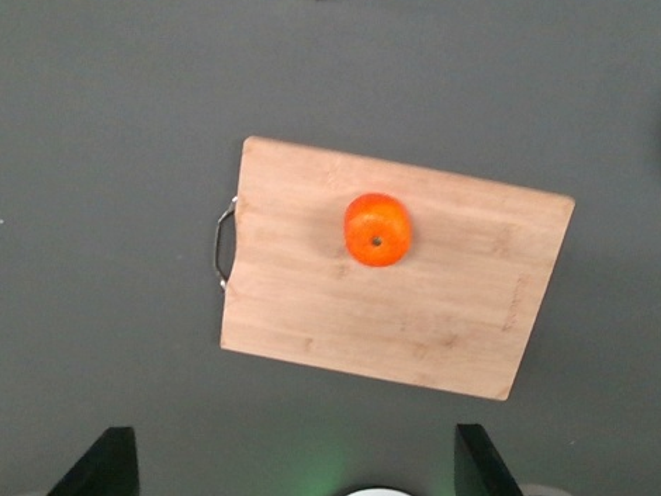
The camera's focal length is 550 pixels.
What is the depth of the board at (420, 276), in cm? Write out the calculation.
Real span: about 32.7 cm
Edge pixels: (234, 242), (541, 299)
Apparent span = sqrt((541 - 234)^2 + (299 - 242)^2) = 312 px
Depth = focal length * real span / apparent span = 550 * 32.7 / 312 = 57.6 cm
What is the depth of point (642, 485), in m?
0.659
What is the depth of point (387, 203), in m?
0.510
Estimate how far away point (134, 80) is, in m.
0.532
